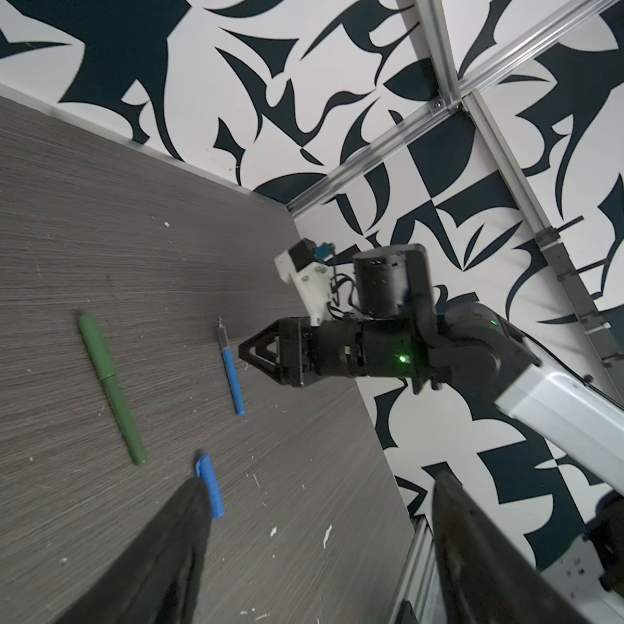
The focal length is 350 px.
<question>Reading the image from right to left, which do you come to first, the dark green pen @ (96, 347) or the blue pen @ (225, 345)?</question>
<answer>the blue pen</answer>
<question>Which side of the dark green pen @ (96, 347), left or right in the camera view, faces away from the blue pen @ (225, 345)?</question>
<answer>left</answer>
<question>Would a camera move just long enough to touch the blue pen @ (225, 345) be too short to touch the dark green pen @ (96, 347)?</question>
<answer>no</answer>
